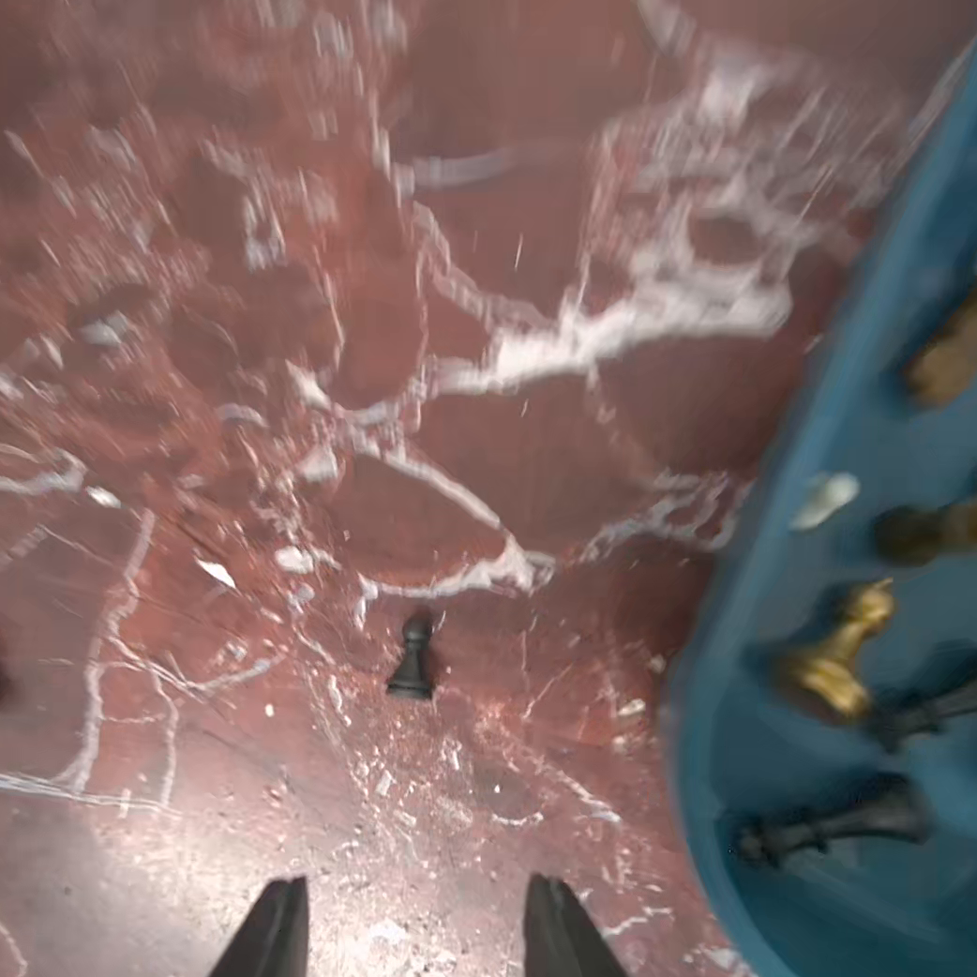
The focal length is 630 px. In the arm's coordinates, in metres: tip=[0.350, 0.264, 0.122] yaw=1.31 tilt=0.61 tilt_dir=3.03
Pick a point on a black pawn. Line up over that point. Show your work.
Black pawn: pixel (412, 659)
Spot straight below the gripper: (447, 770)
Error right in the picture ≈ -0.011 m
Error up in the picture ≈ 0.032 m
Picture right, in the arm's axes = (cos(yaw), sin(yaw)) = (cos(1.31), sin(1.31)) = (0.258, 0.966)
Picture up, in the arm's axes = (-sin(yaw), cos(yaw)) = (-0.966, 0.258)
Move = error right × picture right + error up × picture up = -0.011 × (0.258, 0.966) + 0.032 × (-0.966, 0.258) = (-0.034, -0.002) m
Goal = tip + move = (0.350, 0.264) + (-0.034, -0.002) = (0.316, 0.262) m
Length of the move = √((-0.034)² + (-0.002)²) = 0.034 m
Already lined up (within 0.02 m)? 0.034 ≥ 0.02, so no
